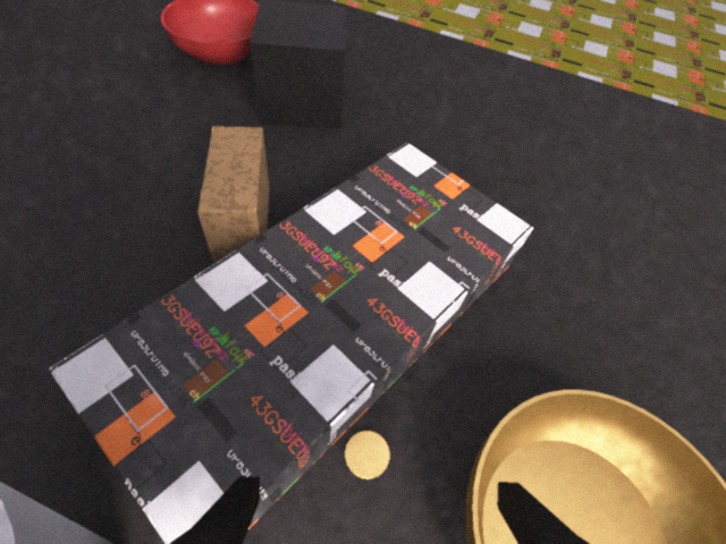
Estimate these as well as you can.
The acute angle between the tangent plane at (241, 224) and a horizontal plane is 90°.
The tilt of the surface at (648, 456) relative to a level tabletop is 64°.
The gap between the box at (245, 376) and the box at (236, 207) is 6 millimetres.
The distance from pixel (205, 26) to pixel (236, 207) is 271 millimetres.
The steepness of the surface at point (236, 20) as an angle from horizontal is 49°.
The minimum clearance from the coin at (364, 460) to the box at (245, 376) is 4 millimetres.
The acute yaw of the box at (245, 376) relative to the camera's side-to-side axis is 46°.
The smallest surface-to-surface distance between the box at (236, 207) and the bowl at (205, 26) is 127 millimetres.
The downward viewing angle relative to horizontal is 55°.
